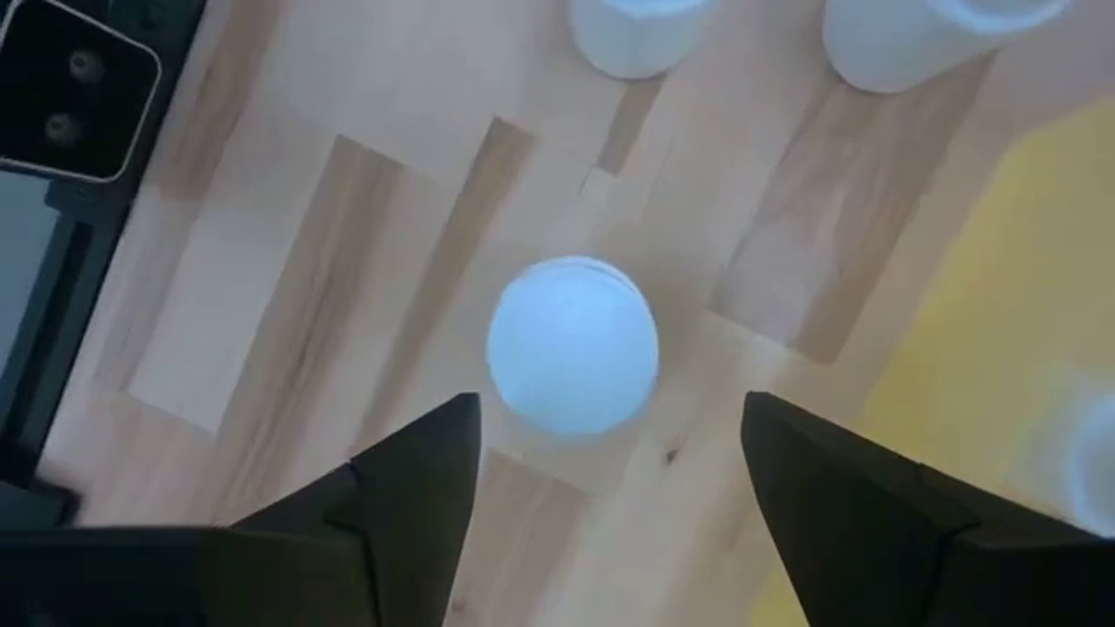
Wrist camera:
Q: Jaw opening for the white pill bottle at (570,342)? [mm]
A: roughly 36 mm
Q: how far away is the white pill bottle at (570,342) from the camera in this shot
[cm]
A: Around 11.7 cm.
